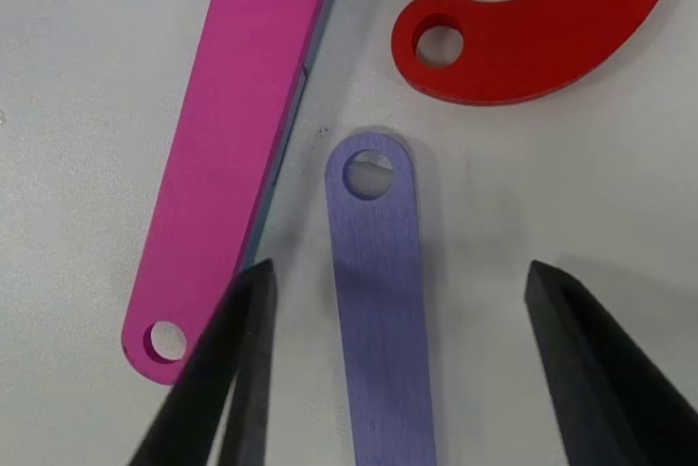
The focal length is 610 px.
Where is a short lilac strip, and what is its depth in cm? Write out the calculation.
Location: (383, 336)
Opposite edges: (341, 335), (426, 327)
Size in the image = sqrt((426 - 341)**2 + (335 - 327)**2) = 85 px
True size ~ 1.9 cm
Depth = focal length * true size / size in the image = 610 * 1.9 / 85 = 13.6 cm
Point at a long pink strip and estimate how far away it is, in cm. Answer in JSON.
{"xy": [227, 174], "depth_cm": 12.3}
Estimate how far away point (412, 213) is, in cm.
12.9
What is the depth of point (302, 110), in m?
0.131
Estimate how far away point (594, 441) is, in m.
0.086
